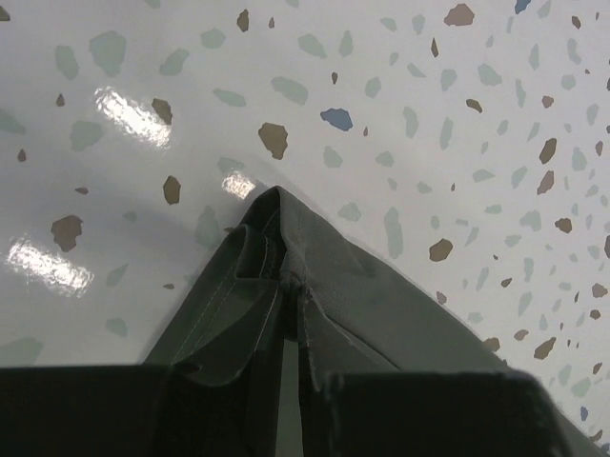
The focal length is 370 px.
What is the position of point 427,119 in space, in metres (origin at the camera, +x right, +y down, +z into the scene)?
(0.071, -0.069, 0.226)

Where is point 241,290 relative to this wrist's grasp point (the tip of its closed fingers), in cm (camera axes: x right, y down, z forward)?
(-2.3, 0.2, 1.8)

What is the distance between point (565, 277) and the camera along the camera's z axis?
0.955ft

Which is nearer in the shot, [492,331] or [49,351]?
[49,351]

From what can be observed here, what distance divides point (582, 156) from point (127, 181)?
312 mm

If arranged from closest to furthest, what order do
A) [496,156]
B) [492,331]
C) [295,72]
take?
[295,72] → [496,156] → [492,331]

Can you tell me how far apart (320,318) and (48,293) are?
0.14 metres

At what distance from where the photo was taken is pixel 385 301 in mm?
208

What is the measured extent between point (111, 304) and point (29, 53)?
116mm

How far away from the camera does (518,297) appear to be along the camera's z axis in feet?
0.91

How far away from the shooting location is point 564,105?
264 millimetres

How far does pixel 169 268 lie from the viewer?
188 millimetres

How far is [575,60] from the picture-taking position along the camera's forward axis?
261 millimetres

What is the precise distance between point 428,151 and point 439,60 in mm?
55

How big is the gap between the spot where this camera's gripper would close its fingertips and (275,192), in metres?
0.07

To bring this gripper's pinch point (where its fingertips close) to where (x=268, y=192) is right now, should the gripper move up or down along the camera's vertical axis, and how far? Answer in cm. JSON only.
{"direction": "up", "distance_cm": 4.5}

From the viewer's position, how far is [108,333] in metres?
0.18

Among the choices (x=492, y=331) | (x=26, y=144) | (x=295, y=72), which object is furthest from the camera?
(x=492, y=331)

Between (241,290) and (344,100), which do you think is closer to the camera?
(241,290)

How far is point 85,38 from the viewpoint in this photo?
0.16 m

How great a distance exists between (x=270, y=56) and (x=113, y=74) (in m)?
0.07

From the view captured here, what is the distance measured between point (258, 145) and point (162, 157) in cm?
4.8

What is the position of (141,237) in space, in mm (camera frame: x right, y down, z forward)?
(-83, 3, 181)

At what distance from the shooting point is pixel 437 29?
8.65 inches

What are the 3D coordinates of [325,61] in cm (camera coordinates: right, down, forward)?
(0.8, -9.2, 20.0)

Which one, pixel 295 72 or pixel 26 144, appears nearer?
pixel 26 144

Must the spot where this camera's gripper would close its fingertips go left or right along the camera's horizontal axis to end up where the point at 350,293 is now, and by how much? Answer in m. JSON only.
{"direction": "right", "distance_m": 0.029}
